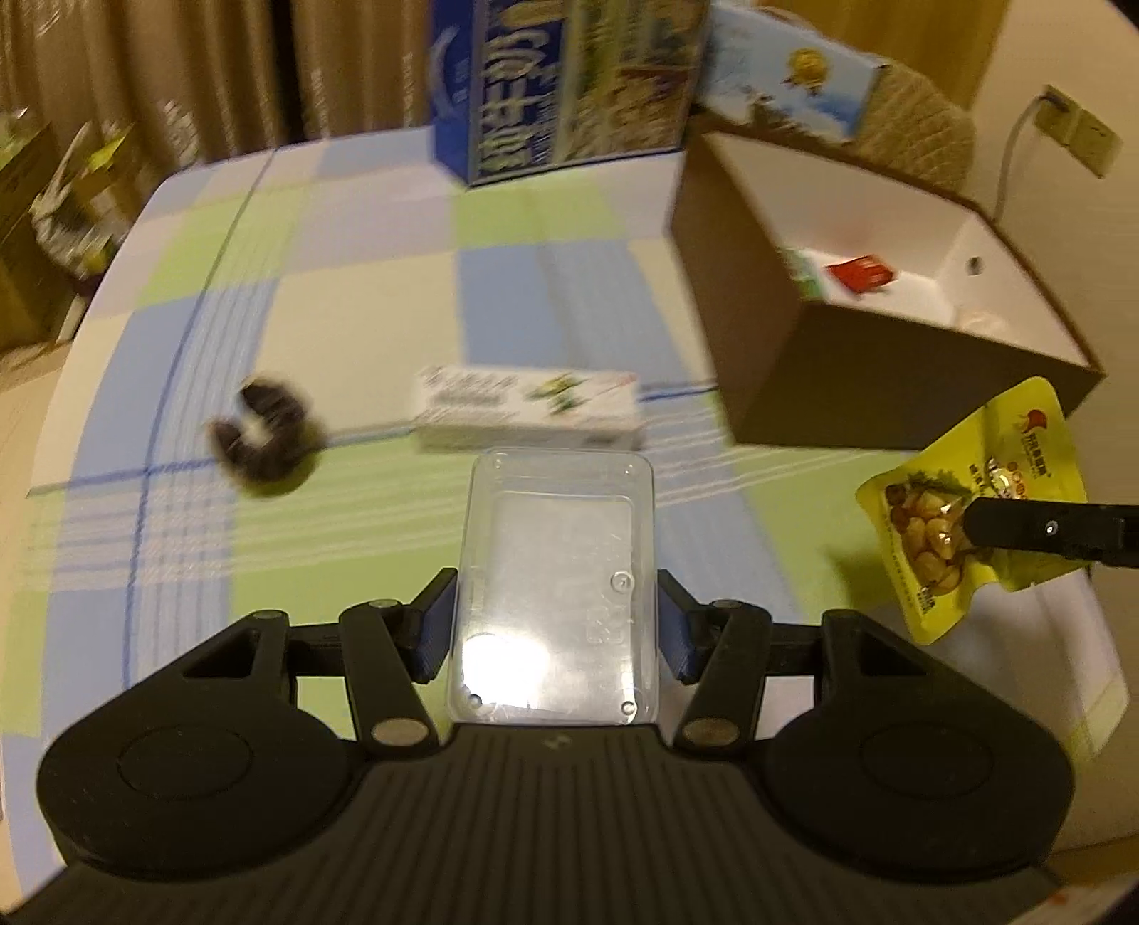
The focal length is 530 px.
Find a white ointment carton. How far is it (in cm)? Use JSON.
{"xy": [527, 410], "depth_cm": 28.8}
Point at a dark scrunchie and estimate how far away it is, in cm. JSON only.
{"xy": [268, 435], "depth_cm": 26.5}
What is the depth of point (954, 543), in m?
0.168
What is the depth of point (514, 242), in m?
0.420
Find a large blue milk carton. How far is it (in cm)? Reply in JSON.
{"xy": [563, 86], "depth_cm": 41.8}
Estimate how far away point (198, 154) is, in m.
1.138
